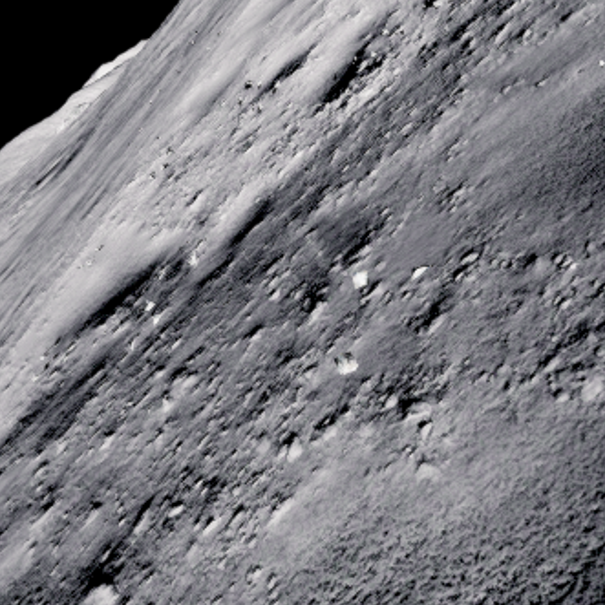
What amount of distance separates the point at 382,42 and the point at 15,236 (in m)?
15.1

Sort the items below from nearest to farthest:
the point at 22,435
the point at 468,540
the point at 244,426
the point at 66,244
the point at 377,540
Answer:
the point at 468,540, the point at 377,540, the point at 244,426, the point at 22,435, the point at 66,244

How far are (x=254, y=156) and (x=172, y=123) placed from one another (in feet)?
7.99

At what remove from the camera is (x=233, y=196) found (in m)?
4.06

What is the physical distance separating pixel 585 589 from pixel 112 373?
292cm

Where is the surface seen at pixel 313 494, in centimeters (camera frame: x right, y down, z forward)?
(2, 43, 148)

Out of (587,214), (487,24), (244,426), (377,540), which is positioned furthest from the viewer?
(487,24)

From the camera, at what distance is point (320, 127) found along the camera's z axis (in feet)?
12.5

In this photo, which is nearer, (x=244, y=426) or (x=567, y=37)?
(x=244, y=426)

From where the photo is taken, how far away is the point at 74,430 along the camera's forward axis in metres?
3.19

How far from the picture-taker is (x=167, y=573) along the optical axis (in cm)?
170

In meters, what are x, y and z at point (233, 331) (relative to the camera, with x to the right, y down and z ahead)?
(-0.30, 0.11, 2.55)

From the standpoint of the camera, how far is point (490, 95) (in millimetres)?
2314

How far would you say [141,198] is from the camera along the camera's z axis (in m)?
5.35

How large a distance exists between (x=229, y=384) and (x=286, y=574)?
0.92 m

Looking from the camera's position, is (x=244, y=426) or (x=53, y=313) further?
(x=53, y=313)

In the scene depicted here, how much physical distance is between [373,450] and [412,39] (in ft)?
10.3

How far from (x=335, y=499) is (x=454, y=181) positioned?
3.81 ft

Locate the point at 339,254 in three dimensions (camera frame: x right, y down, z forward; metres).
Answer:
(0.14, -0.20, 2.31)

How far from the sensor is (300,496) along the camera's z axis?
59.3 inches

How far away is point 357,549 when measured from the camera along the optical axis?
50.0 inches

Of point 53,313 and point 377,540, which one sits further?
point 53,313

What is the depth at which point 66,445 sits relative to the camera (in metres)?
3.10
